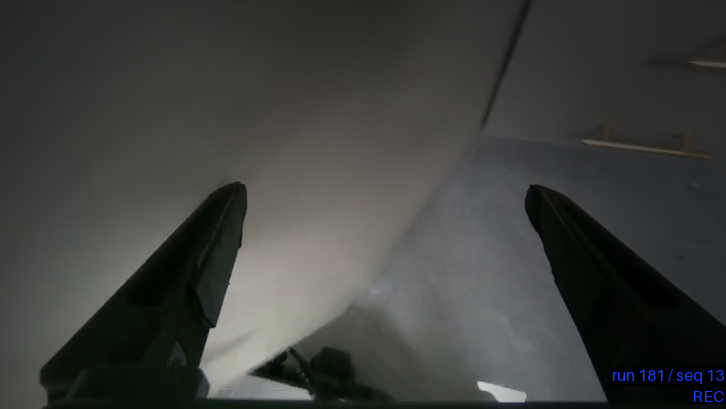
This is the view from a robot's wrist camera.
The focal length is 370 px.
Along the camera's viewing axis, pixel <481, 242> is 72 cm out.
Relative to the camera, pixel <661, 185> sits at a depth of 67 cm.
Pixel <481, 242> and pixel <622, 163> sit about 30 cm from each other.
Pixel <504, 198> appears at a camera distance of 73 cm.
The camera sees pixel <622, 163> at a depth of 69 cm.
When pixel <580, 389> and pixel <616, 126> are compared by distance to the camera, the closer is pixel <616, 126>.
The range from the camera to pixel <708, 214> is 65 cm.
